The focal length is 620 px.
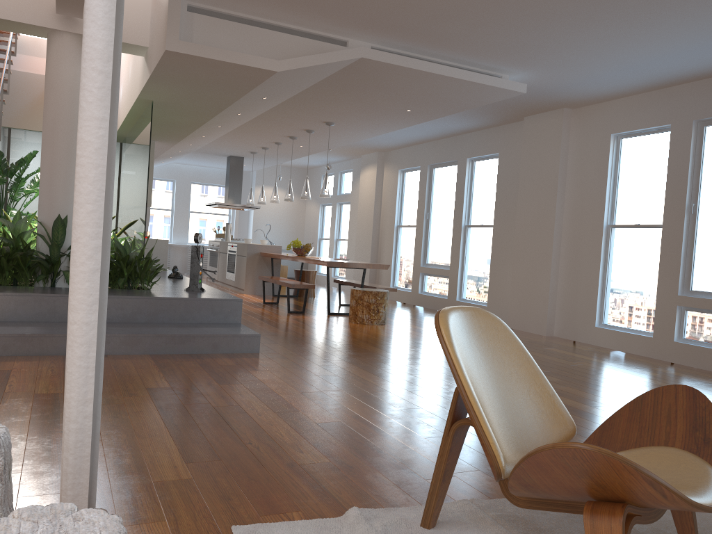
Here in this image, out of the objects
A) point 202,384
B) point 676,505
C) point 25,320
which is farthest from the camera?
point 25,320

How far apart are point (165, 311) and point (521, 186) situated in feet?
15.7

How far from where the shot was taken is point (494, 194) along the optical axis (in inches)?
344

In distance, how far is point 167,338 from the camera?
15.2 ft

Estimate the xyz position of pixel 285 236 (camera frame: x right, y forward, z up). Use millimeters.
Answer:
(-1709, 14932, 732)

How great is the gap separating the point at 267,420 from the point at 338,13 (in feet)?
10.6

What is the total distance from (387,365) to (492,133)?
16.2ft

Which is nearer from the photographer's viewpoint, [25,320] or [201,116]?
[25,320]

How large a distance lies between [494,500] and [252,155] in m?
10.4

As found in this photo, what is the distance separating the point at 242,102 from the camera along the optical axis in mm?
6347

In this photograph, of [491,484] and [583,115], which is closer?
[491,484]

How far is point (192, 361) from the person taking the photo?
14.6ft

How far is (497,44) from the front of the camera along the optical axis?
17.3 feet

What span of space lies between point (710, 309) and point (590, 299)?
55.7 inches

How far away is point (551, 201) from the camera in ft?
24.2

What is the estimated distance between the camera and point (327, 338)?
5.98m

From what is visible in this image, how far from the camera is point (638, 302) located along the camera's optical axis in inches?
253

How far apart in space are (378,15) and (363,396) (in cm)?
293

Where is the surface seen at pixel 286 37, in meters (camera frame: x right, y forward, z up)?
(-0.57, 5.12, 1.91)

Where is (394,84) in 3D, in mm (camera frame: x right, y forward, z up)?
(380, 6072, 1797)

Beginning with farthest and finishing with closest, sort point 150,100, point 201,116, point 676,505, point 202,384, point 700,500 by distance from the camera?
point 201,116
point 150,100
point 202,384
point 700,500
point 676,505

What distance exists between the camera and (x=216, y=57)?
15.6ft

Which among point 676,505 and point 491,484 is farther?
point 491,484
